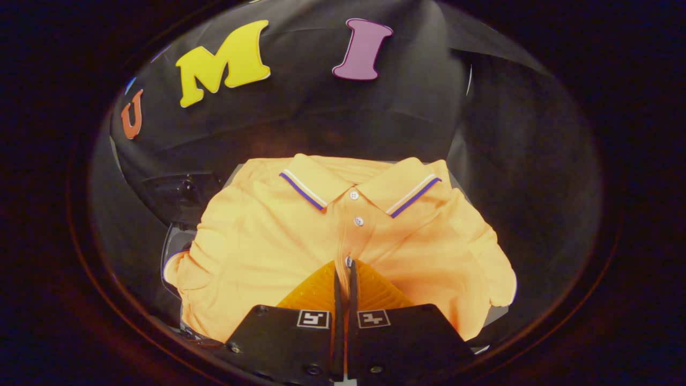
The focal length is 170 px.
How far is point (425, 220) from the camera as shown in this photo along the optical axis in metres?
0.170

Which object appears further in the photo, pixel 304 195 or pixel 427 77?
pixel 427 77

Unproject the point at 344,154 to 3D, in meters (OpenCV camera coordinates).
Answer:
(-0.011, -0.165, 0.603)

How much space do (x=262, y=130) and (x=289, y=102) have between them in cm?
14.2

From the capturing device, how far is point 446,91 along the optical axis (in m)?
0.371

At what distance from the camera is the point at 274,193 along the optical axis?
0.195m

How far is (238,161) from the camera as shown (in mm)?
556

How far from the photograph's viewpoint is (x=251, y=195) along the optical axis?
0.643 ft

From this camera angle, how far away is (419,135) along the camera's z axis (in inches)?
20.67

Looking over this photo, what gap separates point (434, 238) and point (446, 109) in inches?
20.05

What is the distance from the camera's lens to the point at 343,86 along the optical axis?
401 millimetres

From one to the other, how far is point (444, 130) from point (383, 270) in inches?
22.30

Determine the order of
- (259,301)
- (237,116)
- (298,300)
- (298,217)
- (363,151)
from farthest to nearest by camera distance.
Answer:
(363,151)
(237,116)
(298,217)
(259,301)
(298,300)

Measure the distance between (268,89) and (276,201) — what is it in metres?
0.426

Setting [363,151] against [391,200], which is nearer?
[391,200]

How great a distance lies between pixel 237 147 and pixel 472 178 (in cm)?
80.3

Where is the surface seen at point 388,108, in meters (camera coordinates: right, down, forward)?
(0.124, -0.305, 0.460)

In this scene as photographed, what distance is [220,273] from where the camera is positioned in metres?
0.118

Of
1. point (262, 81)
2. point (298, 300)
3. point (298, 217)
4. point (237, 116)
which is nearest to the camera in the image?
point (298, 300)

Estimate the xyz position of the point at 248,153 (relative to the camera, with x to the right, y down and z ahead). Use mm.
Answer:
(-359, -174, 535)

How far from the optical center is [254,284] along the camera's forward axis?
0.117 m

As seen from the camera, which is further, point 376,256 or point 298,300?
point 376,256

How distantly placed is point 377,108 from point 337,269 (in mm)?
514
